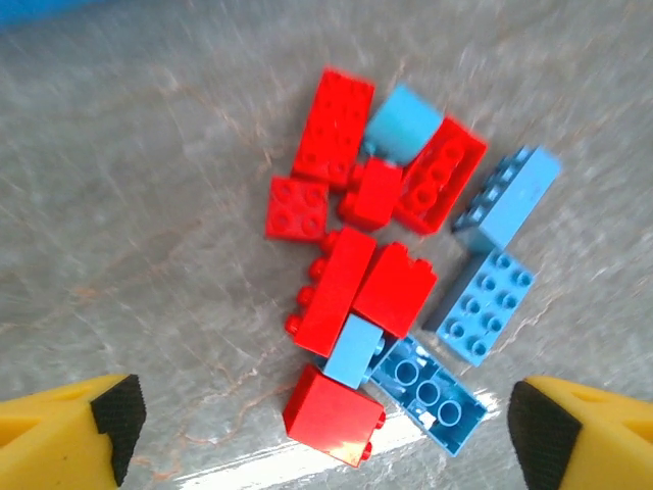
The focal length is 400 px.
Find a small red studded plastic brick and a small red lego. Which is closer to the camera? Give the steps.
Small red studded plastic brick: pixel (298, 206), depth ≈ 21.2 cm
Small red lego: pixel (330, 418), depth ≈ 19.1 cm
Compare the depths: 19.1 < 21.2
Answer: small red lego
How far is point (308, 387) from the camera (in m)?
0.19
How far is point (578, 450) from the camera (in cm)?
7.0
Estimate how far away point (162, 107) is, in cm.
22.6
